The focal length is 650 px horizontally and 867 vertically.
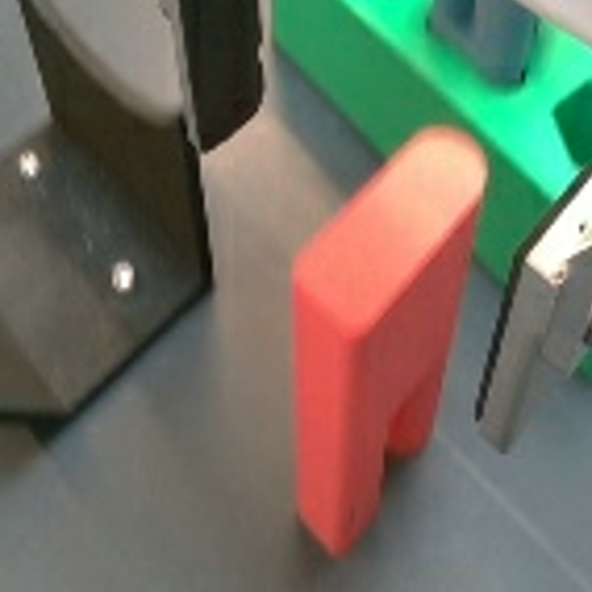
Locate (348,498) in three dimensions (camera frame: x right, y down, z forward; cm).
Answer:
(1.7, 4.9, 20.7)

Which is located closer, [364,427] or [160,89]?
[364,427]

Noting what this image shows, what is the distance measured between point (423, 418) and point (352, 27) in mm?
152

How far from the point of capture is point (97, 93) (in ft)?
0.925

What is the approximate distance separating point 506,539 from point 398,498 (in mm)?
42

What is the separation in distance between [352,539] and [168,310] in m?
0.108

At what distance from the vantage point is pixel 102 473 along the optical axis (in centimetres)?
25.1

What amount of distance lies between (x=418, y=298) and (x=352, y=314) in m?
0.026

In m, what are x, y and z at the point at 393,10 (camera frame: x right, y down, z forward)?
(0.046, -0.099, 0.309)

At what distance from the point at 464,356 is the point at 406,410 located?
0.173ft

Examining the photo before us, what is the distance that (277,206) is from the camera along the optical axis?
12.57 inches

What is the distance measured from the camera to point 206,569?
0.231 m

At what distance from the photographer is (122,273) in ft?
0.927

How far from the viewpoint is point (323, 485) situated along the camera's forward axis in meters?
0.209

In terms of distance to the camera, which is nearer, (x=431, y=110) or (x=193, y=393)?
(x=193, y=393)

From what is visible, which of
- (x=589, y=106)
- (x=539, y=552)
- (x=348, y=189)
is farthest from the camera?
(x=348, y=189)

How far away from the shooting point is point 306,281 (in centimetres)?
16.3

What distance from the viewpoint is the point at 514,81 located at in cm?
28.0

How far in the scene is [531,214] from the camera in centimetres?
26.1

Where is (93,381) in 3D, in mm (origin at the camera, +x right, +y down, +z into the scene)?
(-81, 26, 263)

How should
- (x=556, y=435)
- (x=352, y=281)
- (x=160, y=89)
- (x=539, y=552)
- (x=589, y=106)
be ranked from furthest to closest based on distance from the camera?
(x=160, y=89) → (x=589, y=106) → (x=556, y=435) → (x=539, y=552) → (x=352, y=281)

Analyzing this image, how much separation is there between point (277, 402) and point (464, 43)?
143mm
